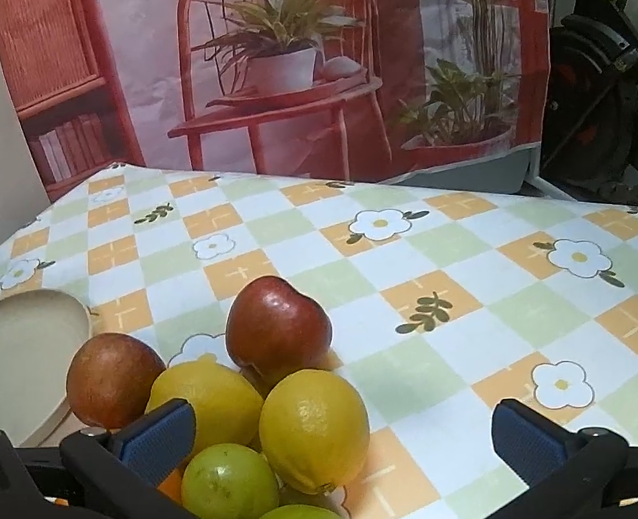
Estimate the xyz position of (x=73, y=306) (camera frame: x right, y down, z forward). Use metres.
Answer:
(-0.200, 0.036, 0.354)

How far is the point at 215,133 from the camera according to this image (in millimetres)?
926

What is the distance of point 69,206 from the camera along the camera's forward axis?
58.7 centimetres

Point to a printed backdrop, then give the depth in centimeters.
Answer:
(280,21), 85.2 centimeters

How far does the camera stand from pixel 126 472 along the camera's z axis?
0.238ft

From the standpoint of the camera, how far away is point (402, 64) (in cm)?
99.2

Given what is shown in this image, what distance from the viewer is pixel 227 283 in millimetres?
392

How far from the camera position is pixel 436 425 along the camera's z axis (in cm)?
25.1

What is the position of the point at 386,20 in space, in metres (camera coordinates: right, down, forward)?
(0.138, -0.509, 0.925)

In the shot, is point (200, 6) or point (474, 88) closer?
point (200, 6)

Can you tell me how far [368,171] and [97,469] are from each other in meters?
1.06

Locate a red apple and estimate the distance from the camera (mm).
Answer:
(278, 325), 266 mm

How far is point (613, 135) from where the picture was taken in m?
1.08

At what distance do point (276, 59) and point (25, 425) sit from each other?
0.80 metres

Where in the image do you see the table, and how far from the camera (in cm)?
(570, 325), 29.6 cm

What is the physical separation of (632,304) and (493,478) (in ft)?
0.60

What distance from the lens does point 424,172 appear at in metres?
1.15

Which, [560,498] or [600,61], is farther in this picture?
[600,61]

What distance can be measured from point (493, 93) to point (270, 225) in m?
0.89

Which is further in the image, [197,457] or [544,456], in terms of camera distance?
[197,457]

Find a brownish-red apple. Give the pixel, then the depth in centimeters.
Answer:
(113, 377), 24.6 centimeters
